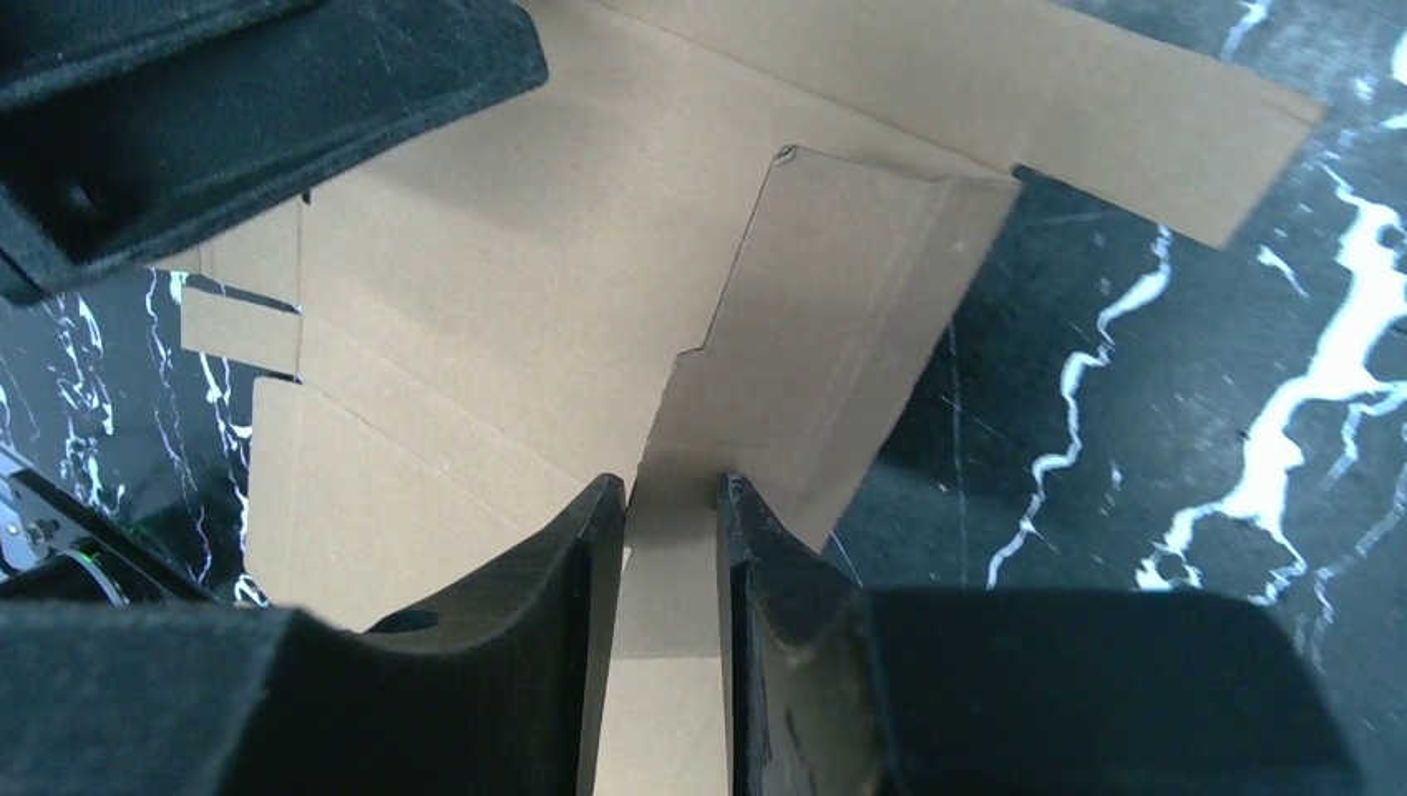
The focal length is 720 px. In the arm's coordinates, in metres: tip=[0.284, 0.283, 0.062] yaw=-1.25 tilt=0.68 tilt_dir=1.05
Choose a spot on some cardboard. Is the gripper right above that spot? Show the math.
Cardboard: pixel (628, 282)
Spot straight below the gripper: (689, 471)
Error right in the picture ≈ -0.038 m
Error up in the picture ≈ 0.031 m
Picture right, in the arm's axes = (cos(yaw), sin(yaw)) = (cos(-1.25), sin(-1.25)) = (0.315, -0.949)
Picture up, in the arm's axes = (-sin(yaw), cos(yaw)) = (0.949, 0.315)
Move = error right × picture right + error up × picture up = -0.038 × (0.315, -0.949) + 0.031 × (0.949, 0.315) = (0.017, 0.046) m
New position = tip + move = (0.284, 0.283) + (0.017, 0.046) = (0.301, 0.329) m
Distance to move = √(0.017² + 0.046²) = 0.049 m
Lined up (within 0.02 m)? 0.049 ≥ 0.02, so no
